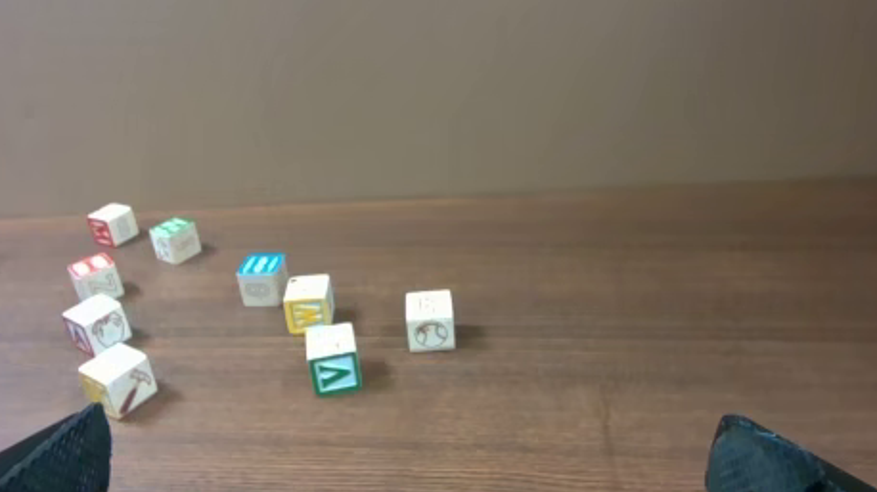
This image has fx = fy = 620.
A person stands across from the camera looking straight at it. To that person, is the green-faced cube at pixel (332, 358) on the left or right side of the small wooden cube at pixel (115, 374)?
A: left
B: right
A
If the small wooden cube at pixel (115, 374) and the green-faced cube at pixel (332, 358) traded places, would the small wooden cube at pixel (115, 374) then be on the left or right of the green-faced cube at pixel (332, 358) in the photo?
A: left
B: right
B
